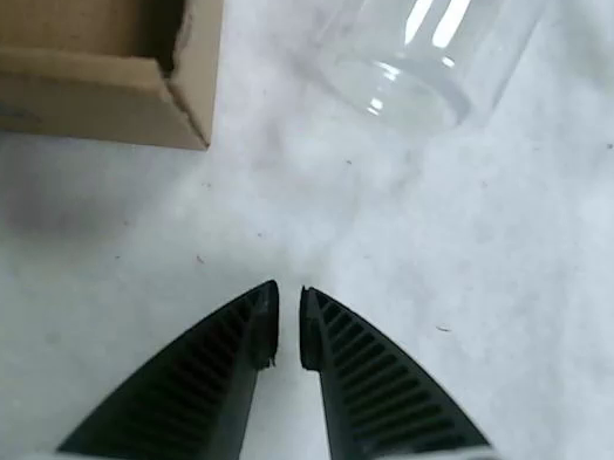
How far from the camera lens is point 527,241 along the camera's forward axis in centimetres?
15.6

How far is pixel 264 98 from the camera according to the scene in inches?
6.18

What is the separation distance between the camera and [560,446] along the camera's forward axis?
15.1 cm

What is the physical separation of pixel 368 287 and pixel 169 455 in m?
0.08

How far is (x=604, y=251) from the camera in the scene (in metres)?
0.16

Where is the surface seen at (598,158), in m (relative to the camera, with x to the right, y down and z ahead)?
(0.086, -0.021, 0.159)

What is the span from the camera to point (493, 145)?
6.24 inches

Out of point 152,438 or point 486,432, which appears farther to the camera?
point 486,432

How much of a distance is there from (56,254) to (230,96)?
67 mm

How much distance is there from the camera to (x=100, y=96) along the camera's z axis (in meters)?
0.10

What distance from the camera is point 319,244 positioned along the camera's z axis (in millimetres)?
154

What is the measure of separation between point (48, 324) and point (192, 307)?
41 millimetres

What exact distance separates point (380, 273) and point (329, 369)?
53 millimetres

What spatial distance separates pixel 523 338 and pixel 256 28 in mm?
119

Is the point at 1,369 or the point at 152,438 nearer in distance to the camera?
the point at 152,438

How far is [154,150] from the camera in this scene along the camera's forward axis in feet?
0.51

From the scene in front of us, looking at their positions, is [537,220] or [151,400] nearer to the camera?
[151,400]

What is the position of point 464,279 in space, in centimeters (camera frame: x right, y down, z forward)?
(4.6, 1.4, 15.5)

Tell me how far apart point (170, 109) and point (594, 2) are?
0.13 metres

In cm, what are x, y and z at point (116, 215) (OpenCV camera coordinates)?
(-5.5, -0.4, 15.3)

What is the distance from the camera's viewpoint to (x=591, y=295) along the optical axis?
156 millimetres
